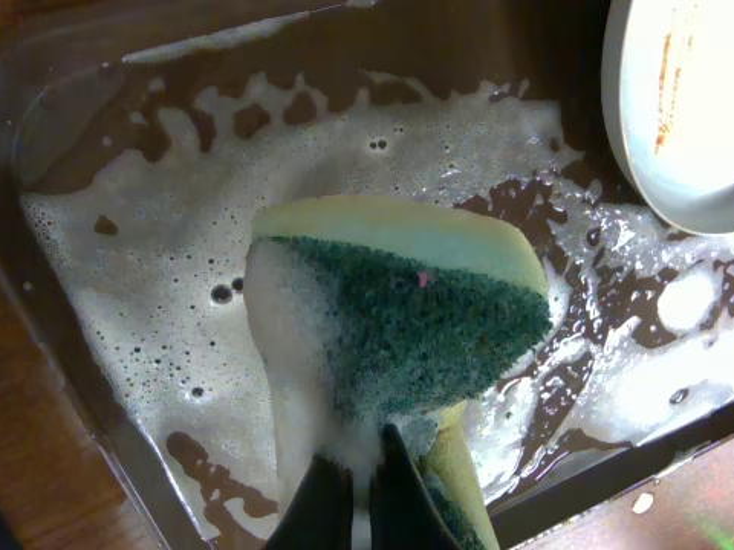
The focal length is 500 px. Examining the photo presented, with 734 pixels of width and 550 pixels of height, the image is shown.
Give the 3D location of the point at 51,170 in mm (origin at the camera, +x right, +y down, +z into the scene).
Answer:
(-107, -35, 167)

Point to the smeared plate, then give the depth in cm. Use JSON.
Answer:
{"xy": [733, 106], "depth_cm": 24.1}

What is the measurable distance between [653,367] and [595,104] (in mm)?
160

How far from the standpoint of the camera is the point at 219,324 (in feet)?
0.658

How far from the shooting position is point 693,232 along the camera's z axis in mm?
248

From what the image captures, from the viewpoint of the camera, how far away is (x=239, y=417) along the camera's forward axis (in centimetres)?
21.7

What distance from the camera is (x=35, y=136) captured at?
0.532ft

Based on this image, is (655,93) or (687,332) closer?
(655,93)

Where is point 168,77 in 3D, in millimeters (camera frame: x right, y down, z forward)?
(-68, -67, 168)

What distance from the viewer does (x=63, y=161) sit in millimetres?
167

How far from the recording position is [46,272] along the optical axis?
0.175 m

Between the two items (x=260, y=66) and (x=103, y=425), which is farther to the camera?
(x=103, y=425)

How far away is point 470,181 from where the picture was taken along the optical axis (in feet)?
0.702

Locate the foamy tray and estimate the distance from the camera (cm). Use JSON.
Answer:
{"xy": [0, 138], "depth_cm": 15.8}

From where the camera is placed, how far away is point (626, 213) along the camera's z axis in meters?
0.245

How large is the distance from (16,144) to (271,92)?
8.6 cm

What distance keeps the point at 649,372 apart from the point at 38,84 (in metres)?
0.322

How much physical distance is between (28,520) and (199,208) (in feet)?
0.494

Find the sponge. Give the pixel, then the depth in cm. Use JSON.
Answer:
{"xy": [410, 306], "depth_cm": 9.1}

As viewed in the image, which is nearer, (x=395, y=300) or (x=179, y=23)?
(x=395, y=300)
